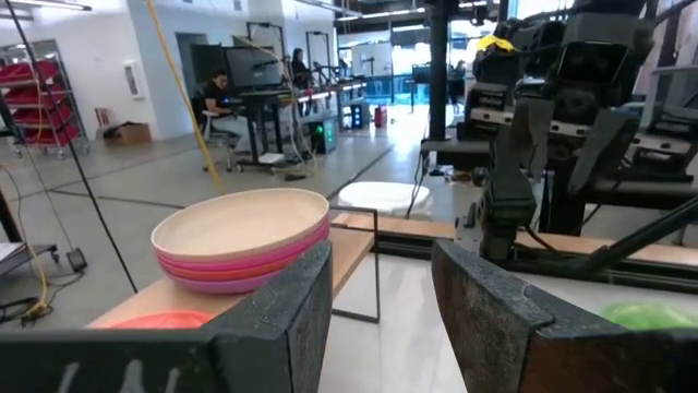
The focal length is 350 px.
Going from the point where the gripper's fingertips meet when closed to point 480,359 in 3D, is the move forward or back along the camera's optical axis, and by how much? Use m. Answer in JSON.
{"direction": "back", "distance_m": 0.034}

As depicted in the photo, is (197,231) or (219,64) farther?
(219,64)

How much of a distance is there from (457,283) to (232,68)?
4.328 m

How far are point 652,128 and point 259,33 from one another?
5420mm

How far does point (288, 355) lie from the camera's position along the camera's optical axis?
0.199ft

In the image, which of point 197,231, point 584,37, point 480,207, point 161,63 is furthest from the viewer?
point 161,63

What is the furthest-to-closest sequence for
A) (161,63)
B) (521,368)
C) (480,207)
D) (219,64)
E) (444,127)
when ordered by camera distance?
(161,63), (219,64), (444,127), (480,207), (521,368)

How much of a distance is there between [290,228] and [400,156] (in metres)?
4.093

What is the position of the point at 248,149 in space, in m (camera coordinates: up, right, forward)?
(0.639, -1.294, 4.396)

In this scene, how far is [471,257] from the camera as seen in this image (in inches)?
3.59

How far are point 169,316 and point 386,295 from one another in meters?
0.374

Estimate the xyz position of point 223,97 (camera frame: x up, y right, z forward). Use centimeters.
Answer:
(119.6, -150.5, 410.3)

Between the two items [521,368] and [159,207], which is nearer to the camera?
[521,368]

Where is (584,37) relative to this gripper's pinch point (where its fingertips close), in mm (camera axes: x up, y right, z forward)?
(150, 177, 172)

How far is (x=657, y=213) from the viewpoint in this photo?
0.817 meters

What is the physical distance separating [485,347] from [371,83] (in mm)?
5554

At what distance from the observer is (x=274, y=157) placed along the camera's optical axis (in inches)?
165.79

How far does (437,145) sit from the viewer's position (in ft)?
3.230

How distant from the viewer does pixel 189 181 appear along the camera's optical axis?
4.037 m

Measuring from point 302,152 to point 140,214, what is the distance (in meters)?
2.020

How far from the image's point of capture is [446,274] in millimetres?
92

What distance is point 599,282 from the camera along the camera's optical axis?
1.937 ft

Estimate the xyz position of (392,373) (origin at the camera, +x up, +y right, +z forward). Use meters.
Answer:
(-0.221, 0.051, 0.448)

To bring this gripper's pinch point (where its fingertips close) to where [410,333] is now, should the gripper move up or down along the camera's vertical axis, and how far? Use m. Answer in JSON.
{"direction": "down", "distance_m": 0.175}

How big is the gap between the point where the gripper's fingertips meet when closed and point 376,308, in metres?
0.487

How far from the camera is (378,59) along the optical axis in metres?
5.184

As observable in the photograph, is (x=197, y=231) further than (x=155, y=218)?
No
